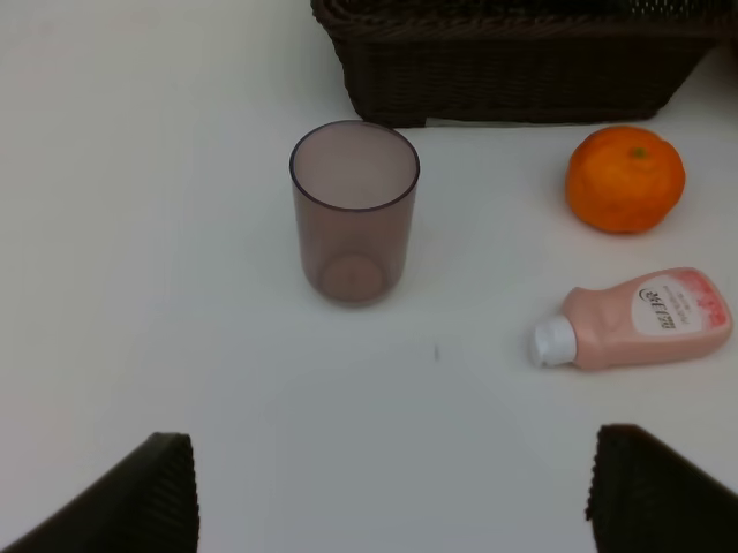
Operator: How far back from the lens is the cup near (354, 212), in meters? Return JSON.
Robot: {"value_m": 0.357}
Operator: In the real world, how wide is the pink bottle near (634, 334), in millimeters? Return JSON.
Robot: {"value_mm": 49}
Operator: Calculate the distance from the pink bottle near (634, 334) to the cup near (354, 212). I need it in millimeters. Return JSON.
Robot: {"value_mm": 176}
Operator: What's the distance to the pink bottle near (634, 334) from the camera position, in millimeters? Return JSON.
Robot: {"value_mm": 399}
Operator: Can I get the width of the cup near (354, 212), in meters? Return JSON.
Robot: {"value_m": 0.064}
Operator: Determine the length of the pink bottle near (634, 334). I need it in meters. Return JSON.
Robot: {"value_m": 0.114}
